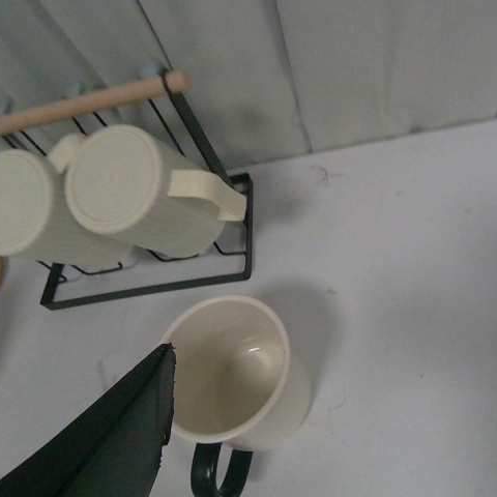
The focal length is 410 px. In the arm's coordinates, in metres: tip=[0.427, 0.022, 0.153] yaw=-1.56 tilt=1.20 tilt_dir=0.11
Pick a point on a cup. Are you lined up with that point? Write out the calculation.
Cup: pixel (242, 383)
Where the gripper would land if it went straight down: (381, 492)
Offset right in the picture: about -0.102 m
Offset up in the picture: about 0.080 m
Picture right, in the arm's axes = (cos(yaw), sin(yaw)) = (cos(-1.56), sin(-1.56)) = (0.011, -1.000)
Picture up, in the arm's axes = (-sin(yaw), cos(yaw)) = (1.000, 0.011)
Move = offset right * picture right + offset up * picture up = -0.102 * (0.011, -1.000) + 0.080 * (1.000, 0.011) = (0.079, 0.103) m
New position = tip + move = (0.427, 0.022) + (0.079, 0.103) = (0.506, 0.125) m
Distance to move = sqrt(0.079^2 + 0.103^2) = 0.130 m
Lined up (within 0.02 m)? 0.130 >= 0.02, so no
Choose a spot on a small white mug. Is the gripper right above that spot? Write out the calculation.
Small white mug: pixel (19, 216)
Where the gripper would land if it went straight down: (381, 492)
Offset right in the picture: about -0.213 m
Offset up in the picture: about 0.144 m
Picture right, in the arm's axes = (cos(yaw), sin(yaw)) = (cos(-1.56), sin(-1.56)) = (0.011, -1.000)
Picture up, in the arm's axes = (-sin(yaw), cos(yaw)) = (1.000, 0.011)
Move = offset right * picture right + offset up * picture up = -0.213 * (0.011, -1.000) + 0.144 * (1.000, 0.011) = (0.142, 0.215) m
New position = tip + move = (0.427, 0.022) + (0.142, 0.215) = (0.569, 0.237) m
Distance to move = sqrt(0.142^2 + 0.215^2) = 0.258 m
Lined up (within 0.02 m)? 0.258 >= 0.02, so no
